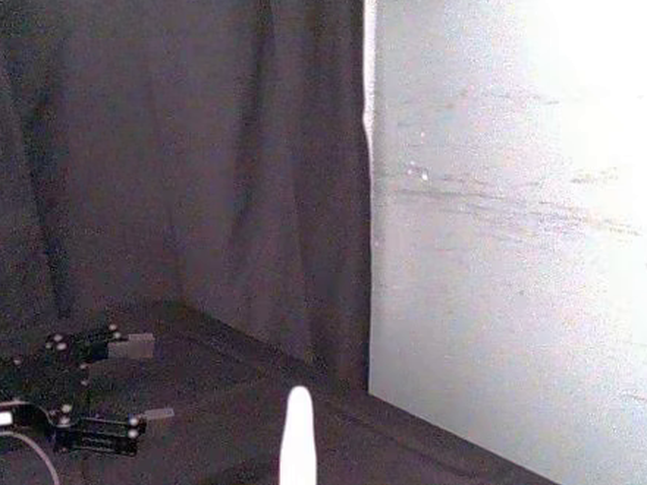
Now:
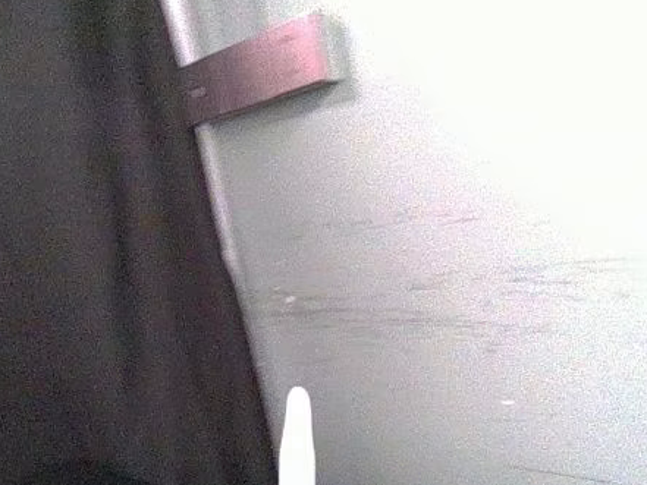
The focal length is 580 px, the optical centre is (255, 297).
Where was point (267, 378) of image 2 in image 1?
[381, 259]
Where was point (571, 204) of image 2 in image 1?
out of view
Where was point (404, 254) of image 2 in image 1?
[573, 139]
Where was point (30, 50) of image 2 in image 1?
out of view
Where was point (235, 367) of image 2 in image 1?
[347, 241]
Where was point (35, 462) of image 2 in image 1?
[135, 294]
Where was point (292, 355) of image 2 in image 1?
[411, 240]
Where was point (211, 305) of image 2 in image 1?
[336, 171]
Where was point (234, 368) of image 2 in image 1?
[345, 242]
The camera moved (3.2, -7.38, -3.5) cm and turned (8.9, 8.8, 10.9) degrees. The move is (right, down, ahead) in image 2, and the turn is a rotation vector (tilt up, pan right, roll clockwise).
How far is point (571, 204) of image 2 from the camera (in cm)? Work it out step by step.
Same point in image 1: out of view, so can't triangulate
Estimated depth: about 62.0 cm
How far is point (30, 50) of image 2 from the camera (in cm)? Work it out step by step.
Same point in image 1: out of view, so can't triangulate
Estimated depth: about 80.0 cm
